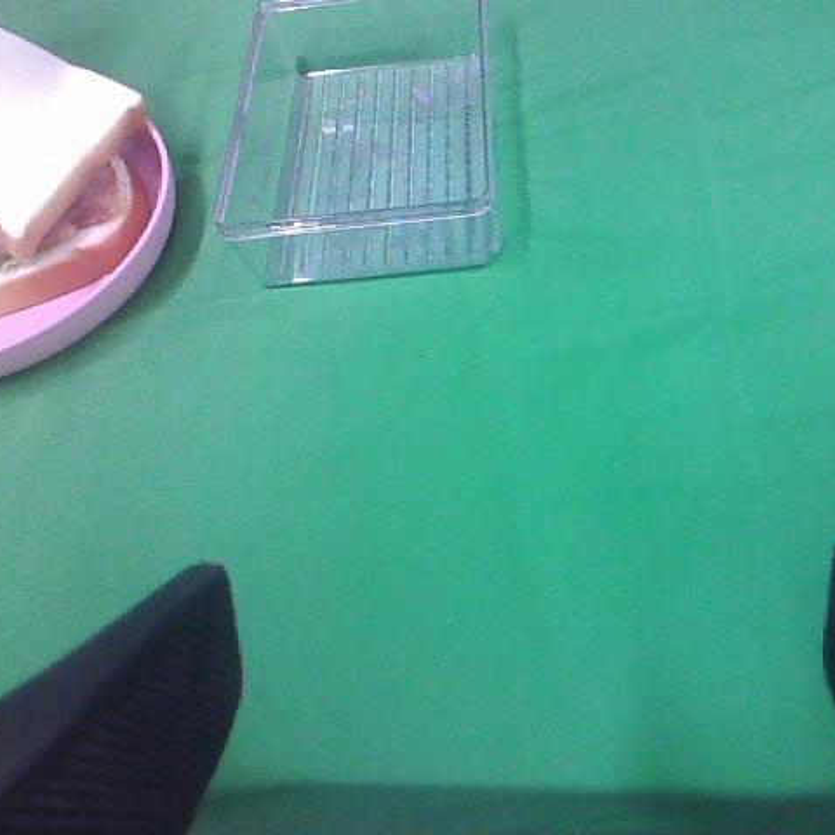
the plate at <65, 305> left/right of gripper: Left.
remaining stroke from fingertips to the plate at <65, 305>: 0.335 meters.
